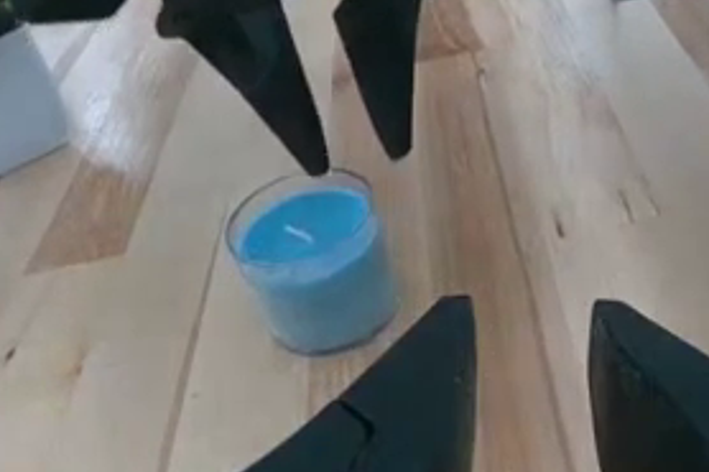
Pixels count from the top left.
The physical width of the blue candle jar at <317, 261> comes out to 1.9 inches.
